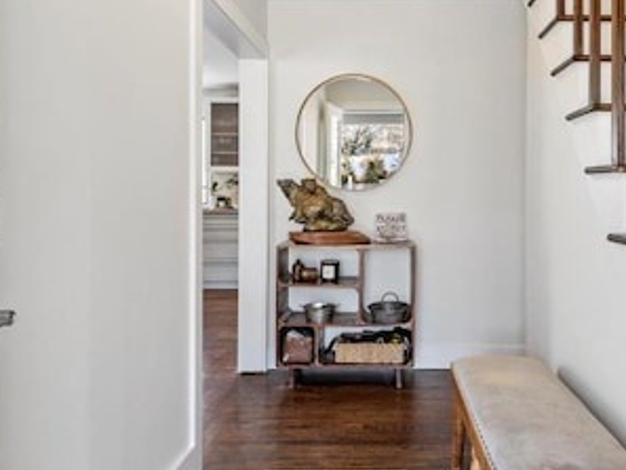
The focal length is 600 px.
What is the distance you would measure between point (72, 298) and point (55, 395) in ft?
0.72

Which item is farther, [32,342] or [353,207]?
[353,207]

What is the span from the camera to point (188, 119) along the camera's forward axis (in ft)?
7.61

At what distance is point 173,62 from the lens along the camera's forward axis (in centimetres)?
215

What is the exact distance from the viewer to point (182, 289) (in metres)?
2.32

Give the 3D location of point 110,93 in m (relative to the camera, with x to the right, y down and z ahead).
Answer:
(-0.53, -0.39, 1.70)

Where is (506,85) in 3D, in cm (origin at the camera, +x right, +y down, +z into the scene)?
(122, -94, 358)

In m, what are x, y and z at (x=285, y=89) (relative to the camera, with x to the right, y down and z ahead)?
(-0.15, -0.92, 3.79)

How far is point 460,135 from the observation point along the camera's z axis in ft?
12.0

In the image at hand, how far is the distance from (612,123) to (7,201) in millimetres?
1570

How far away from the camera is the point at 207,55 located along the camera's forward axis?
5.71 metres

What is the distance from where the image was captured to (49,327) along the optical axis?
144cm

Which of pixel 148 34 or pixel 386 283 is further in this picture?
pixel 386 283

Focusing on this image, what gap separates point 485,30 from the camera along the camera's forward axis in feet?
11.7

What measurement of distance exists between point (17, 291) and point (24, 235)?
0.38ft

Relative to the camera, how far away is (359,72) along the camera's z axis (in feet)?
12.1

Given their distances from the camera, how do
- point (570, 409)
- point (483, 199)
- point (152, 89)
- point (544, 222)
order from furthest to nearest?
1. point (483, 199)
2. point (544, 222)
3. point (152, 89)
4. point (570, 409)

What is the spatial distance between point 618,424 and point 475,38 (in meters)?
2.62

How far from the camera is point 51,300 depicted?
1.44m

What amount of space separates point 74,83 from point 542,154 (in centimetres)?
202

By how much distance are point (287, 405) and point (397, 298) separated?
96 centimetres

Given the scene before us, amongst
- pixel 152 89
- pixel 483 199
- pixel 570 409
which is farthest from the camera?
pixel 483 199
